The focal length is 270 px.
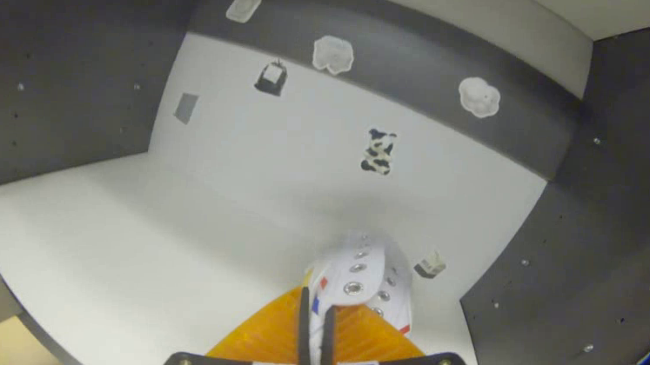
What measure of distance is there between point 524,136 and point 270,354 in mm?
283

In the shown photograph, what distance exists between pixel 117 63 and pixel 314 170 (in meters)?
0.249

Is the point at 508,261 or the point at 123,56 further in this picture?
the point at 508,261

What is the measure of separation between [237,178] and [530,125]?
32.6 cm

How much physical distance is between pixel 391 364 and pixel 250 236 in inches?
8.04

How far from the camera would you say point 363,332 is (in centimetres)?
9.9

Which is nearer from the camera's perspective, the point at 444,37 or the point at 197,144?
the point at 444,37

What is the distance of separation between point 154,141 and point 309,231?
23.1 cm

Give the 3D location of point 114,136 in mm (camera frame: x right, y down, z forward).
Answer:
(-236, -60, 217)

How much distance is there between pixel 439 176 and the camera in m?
0.233

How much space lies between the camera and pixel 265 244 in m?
0.245

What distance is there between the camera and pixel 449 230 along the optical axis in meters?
0.246

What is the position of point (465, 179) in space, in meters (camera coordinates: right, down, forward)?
(0.135, -0.004, 0.227)

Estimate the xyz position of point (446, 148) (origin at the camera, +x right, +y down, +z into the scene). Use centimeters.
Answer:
(11.3, -3.6, 22.3)

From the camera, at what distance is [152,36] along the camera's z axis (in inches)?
7.13

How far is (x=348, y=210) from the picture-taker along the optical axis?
10.42 inches

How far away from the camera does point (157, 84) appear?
0.776ft

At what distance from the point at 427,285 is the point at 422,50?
0.947 ft

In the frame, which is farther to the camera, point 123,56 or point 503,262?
point 503,262

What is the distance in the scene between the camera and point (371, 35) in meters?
0.205

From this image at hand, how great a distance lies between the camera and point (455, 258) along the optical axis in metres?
0.255
